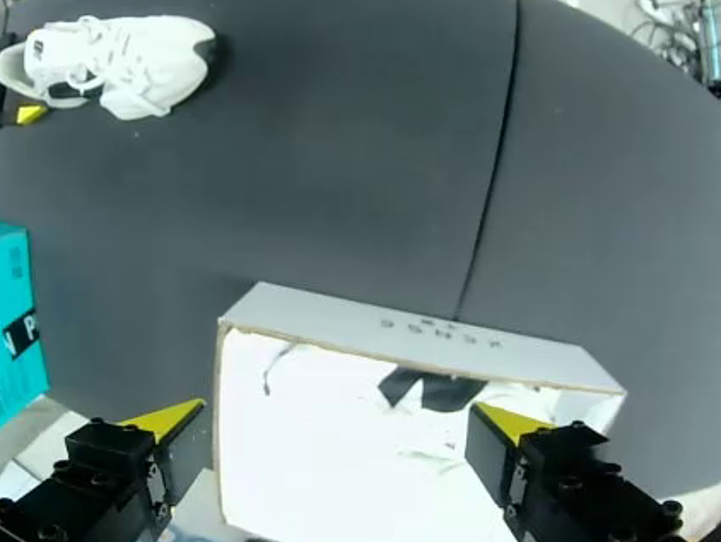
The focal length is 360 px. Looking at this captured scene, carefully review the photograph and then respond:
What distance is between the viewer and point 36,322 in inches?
15.61

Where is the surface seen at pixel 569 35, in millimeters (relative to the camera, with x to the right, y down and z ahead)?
(229, -252, 277)

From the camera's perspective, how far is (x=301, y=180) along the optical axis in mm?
333

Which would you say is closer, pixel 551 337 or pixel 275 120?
pixel 275 120

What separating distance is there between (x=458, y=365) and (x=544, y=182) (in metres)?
0.20

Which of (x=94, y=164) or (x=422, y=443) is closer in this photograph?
(x=422, y=443)

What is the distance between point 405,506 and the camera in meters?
0.31

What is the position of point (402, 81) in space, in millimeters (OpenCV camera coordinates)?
(41, -178, 305)

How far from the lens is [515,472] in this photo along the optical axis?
79mm

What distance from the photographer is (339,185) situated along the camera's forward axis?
0.33 meters

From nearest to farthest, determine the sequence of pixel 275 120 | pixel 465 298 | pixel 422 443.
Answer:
pixel 422 443, pixel 275 120, pixel 465 298

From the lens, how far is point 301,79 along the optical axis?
12.12 inches

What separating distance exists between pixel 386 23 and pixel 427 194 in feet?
0.58

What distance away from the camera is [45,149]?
0.33 meters

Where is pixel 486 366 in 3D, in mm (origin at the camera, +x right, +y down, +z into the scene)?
(103, 77, 276)

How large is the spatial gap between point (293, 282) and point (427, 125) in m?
0.20

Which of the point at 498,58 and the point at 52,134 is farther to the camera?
the point at 52,134

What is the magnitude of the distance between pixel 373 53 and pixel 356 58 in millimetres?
17

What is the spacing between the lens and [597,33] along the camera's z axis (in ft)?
0.89

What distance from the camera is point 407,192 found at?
0.33 metres

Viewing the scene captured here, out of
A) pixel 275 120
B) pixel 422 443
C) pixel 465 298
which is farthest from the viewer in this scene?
pixel 465 298

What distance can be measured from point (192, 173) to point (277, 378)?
223 millimetres

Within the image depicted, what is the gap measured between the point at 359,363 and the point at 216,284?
184 mm
